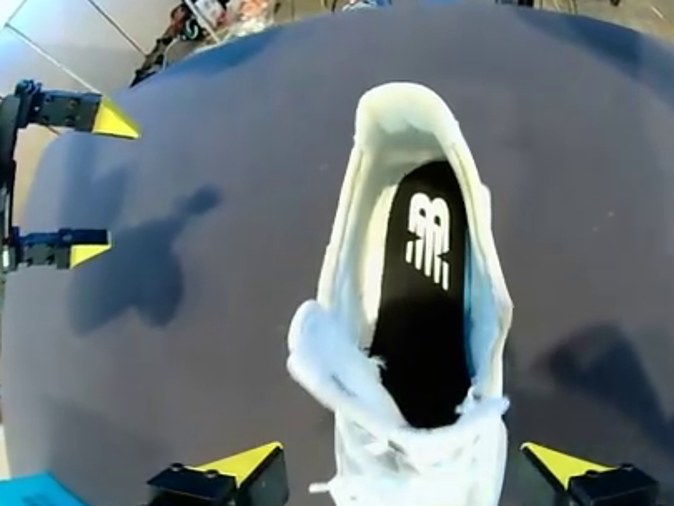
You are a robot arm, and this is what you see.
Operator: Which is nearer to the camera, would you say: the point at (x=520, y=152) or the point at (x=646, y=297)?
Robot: The point at (x=646, y=297)
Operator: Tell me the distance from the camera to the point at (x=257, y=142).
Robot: 33.2 cm
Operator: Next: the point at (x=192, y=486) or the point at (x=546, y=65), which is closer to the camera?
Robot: The point at (x=192, y=486)
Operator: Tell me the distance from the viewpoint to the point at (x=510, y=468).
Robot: 18.2 cm
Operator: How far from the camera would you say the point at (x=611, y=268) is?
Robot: 19.8 cm
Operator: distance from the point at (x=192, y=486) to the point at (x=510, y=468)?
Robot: 20.9 cm
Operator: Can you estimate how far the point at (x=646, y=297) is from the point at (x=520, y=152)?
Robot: 15.0 cm
